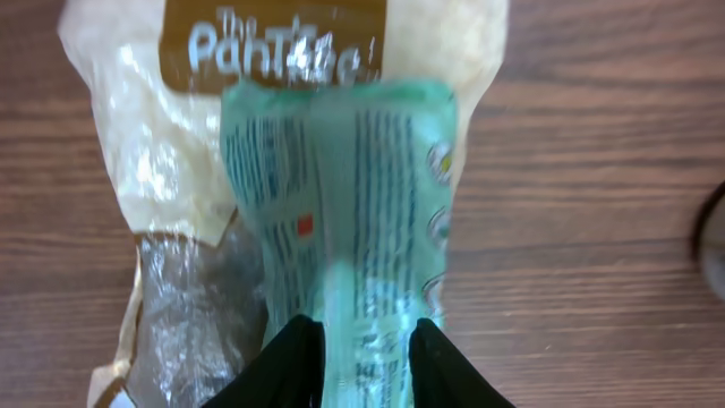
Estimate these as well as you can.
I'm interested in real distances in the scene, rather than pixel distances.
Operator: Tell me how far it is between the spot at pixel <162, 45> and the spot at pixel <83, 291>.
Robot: My estimate is 4.5 inches.
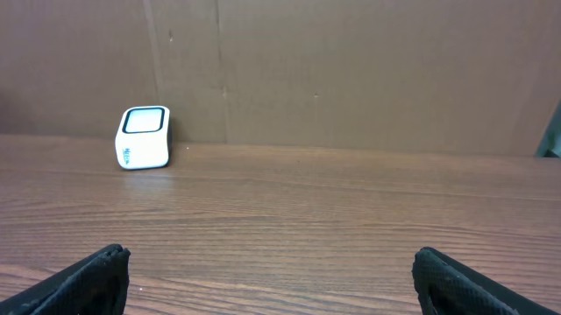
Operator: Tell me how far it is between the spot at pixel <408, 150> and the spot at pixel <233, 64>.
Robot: My estimate is 16.3 inches.
